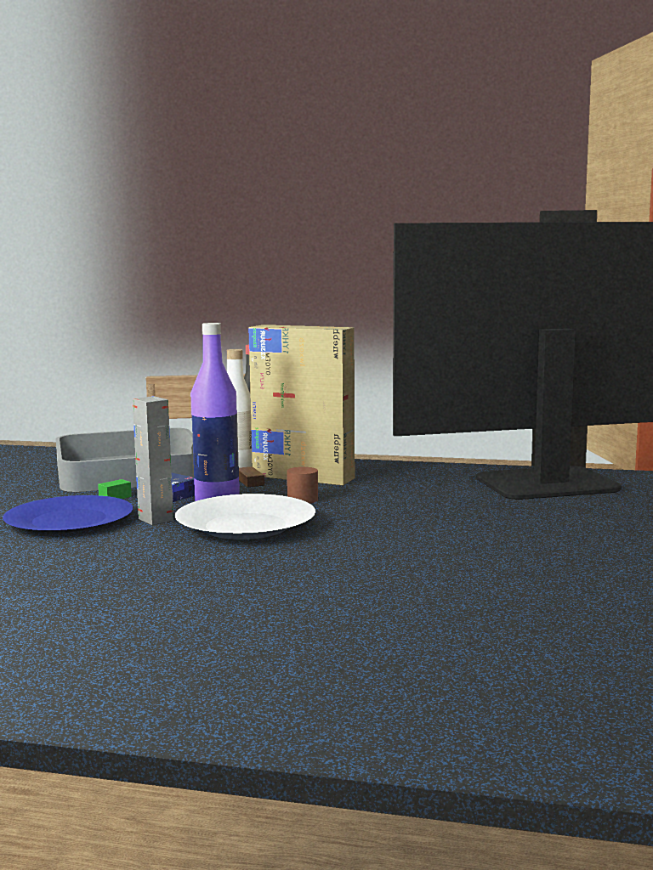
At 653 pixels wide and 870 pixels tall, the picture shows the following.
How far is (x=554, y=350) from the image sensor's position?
5.349 feet

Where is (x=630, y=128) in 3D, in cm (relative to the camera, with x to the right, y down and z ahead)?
(177.8, -179.3, 555.8)

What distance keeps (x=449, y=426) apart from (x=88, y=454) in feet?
2.50

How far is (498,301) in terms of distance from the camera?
63.74 inches

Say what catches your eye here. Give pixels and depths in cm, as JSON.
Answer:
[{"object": "block", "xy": [251, 477], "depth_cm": 170.8}]

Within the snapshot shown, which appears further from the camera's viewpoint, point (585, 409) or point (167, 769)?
point (585, 409)

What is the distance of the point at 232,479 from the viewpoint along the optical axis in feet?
5.25

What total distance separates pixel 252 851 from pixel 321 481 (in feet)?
3.30

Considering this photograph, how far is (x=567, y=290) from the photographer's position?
164.3cm

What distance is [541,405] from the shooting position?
1652 millimetres

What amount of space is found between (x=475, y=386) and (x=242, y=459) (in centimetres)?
48.1

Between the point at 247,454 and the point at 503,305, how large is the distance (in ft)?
1.86

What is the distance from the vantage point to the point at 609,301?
1.66 meters

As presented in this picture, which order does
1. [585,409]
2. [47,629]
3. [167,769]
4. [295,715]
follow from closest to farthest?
[167,769]
[295,715]
[47,629]
[585,409]

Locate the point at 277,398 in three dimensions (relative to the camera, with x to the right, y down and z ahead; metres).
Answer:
(-0.089, -0.068, 1.738)

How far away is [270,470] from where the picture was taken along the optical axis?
5.813 feet

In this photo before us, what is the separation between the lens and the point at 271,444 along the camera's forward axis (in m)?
1.76

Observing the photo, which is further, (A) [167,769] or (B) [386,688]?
(B) [386,688]
